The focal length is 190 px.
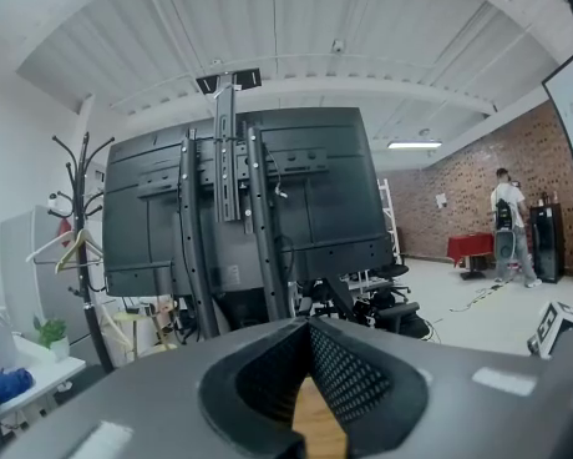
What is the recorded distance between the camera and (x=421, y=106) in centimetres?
187.6

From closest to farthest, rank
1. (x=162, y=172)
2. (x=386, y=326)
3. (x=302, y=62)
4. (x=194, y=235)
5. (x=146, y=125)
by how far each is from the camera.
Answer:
(x=194, y=235), (x=162, y=172), (x=386, y=326), (x=302, y=62), (x=146, y=125)

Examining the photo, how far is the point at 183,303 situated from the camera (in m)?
2.15

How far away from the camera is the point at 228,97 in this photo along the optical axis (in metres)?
0.57

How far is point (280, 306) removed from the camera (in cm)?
48.9

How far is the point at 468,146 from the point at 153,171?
405.1cm

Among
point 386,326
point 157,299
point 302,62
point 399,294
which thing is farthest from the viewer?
point 399,294

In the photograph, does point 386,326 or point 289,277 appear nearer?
point 289,277

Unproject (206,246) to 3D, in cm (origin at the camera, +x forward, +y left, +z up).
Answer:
(59.1, 26.0, -5.4)

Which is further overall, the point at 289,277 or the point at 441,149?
the point at 441,149

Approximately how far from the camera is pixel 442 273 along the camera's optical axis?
2.52 meters

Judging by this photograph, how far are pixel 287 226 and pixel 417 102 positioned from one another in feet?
8.66

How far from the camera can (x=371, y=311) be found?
1.06 m

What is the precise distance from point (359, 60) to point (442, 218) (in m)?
3.18

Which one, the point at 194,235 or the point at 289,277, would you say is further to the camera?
the point at 289,277

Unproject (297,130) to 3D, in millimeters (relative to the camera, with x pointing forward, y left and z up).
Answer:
(660, -34, 374)

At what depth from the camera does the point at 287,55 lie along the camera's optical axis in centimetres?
137.0

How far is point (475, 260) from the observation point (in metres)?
1.98

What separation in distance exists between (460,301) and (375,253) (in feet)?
6.71

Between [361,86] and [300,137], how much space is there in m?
1.74

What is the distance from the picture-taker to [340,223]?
622 mm

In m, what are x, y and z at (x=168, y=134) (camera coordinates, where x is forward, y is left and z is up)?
(0.655, 0.478, 0.377)

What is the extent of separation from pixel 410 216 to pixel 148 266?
15.279ft
